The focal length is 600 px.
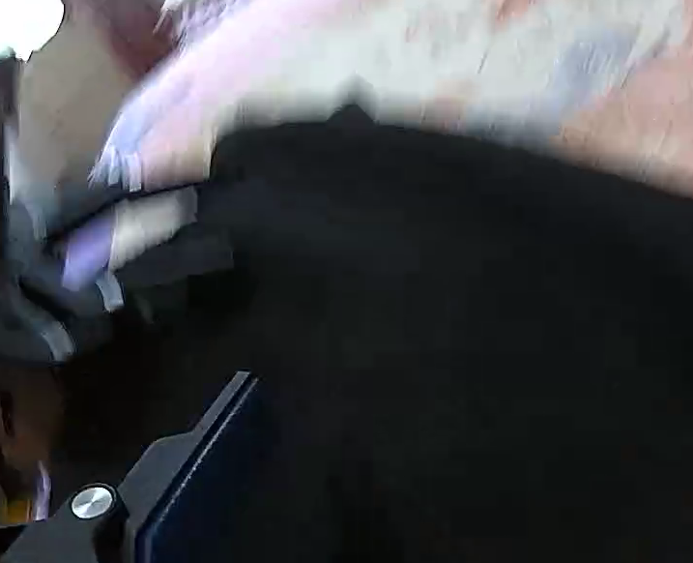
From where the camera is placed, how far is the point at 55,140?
4.26 metres

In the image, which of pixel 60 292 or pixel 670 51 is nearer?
pixel 60 292

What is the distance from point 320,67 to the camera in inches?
19.74

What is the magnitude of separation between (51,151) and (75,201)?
15.542 ft

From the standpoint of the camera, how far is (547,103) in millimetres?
271

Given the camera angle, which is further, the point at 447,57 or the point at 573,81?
the point at 447,57

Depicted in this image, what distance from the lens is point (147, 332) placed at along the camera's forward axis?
0.23 meters

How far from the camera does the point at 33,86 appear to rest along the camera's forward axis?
401.0cm

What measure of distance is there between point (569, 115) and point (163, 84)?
1.38 meters

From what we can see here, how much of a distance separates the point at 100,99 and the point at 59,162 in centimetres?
62.0

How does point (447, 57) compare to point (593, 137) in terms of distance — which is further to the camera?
point (447, 57)

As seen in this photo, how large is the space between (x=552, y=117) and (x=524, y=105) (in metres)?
0.02

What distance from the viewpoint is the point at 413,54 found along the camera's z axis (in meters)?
0.40

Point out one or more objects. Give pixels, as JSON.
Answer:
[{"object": "pants", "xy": [544, 305]}]

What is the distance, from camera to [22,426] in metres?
0.25

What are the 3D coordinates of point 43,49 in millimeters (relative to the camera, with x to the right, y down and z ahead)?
(-2408, -1612, 3886)

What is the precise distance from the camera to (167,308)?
222 millimetres

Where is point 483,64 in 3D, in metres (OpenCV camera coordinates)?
(0.079, -0.130, 0.335)
